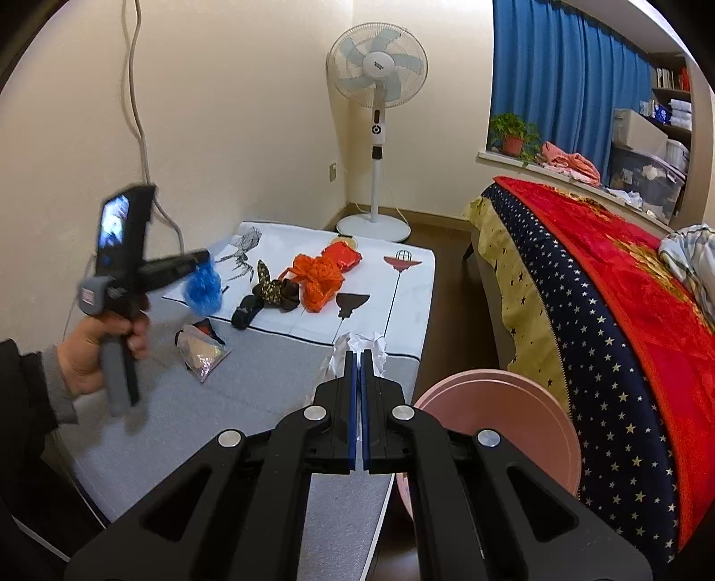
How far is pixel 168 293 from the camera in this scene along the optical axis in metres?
0.445

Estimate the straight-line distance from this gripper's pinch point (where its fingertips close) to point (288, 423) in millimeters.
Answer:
60

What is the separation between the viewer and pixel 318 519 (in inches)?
7.18

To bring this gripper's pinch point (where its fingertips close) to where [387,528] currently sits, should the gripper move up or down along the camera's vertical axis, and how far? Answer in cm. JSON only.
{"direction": "down", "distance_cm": 20.2}

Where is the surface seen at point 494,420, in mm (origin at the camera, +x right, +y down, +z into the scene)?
(212, 198, 357)

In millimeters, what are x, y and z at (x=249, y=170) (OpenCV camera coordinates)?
(-292, -334, 649)

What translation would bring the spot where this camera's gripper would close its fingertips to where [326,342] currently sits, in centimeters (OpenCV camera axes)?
(-4.4, 3.1, 24.5)

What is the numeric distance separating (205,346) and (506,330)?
616 millimetres

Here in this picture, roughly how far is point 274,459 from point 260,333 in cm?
34.9

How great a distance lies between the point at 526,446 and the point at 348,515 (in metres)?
0.290

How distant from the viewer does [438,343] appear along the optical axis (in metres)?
0.883

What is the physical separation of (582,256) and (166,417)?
679mm

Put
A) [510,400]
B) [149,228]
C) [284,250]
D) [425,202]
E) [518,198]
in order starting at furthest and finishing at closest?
[425,202], [518,198], [284,250], [149,228], [510,400]

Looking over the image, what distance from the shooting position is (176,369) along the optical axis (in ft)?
1.024

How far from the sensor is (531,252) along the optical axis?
19.66 inches

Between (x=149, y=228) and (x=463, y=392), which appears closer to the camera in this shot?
(x=463, y=392)

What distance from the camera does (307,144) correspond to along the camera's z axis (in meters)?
0.950

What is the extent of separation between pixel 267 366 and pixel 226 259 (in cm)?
32.7

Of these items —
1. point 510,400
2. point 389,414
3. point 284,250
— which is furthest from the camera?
point 284,250

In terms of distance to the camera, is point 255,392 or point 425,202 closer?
point 255,392

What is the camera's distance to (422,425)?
2.84 inches

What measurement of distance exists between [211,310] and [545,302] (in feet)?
1.774

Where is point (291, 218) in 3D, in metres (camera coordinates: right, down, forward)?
(-0.242, -0.276, 0.963)

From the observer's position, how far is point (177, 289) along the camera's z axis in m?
0.455

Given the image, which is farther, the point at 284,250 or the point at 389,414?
the point at 284,250

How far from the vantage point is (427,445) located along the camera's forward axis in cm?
6.4

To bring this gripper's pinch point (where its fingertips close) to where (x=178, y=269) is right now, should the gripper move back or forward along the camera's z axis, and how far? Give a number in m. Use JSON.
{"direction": "forward", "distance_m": 0.091}
